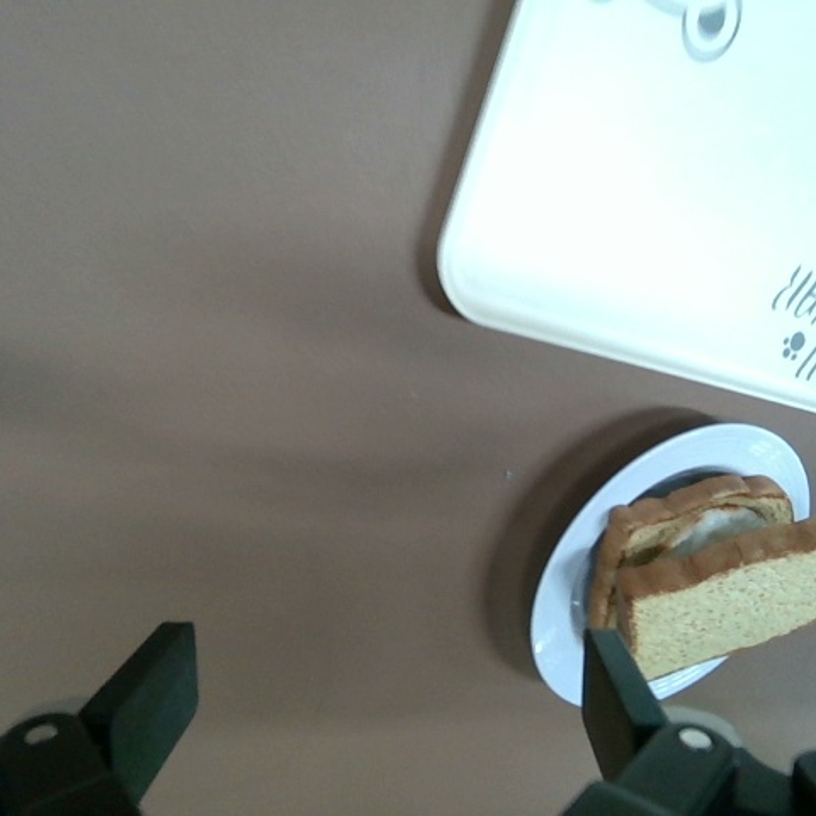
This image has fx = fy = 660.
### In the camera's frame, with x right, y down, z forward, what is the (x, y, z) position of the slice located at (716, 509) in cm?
(17.1, 5.6, 39.4)

